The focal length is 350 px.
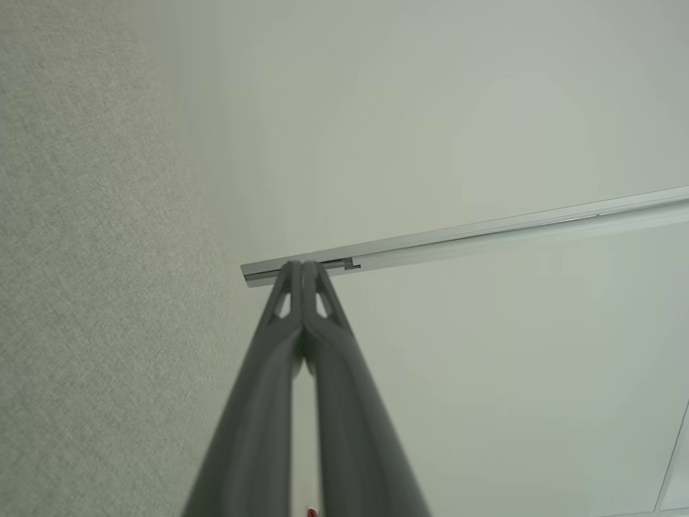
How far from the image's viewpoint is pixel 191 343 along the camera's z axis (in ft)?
0.93

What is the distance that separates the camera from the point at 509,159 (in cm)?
66.9

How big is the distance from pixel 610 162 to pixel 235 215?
0.72 m

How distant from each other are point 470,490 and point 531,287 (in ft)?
2.36

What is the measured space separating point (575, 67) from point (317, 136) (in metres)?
0.45

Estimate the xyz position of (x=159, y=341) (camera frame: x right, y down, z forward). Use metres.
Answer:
(-0.131, 0.059, 0.242)

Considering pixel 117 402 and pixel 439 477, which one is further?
pixel 439 477

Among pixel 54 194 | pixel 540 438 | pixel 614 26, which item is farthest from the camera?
pixel 540 438

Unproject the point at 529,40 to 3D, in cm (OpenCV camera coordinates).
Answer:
(30.2, -35.7, 57.9)

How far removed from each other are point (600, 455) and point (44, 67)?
138.1cm

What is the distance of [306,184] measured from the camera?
693 millimetres

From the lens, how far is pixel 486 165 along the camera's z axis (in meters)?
0.68

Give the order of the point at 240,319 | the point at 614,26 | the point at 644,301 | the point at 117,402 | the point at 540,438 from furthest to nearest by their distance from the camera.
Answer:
the point at 540,438
the point at 644,301
the point at 614,26
the point at 240,319
the point at 117,402

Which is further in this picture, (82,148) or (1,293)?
(82,148)

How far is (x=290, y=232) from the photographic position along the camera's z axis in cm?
74.1

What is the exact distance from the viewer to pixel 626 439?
98.8cm

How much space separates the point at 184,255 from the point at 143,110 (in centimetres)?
12.6

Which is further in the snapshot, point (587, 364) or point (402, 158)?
point (587, 364)

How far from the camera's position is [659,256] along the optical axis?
751 millimetres

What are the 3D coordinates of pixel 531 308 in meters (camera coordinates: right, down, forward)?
(0.410, 0.109, 0.812)

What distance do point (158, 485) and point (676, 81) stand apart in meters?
0.90

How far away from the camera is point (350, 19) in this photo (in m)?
0.57

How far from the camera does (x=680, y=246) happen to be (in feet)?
2.43
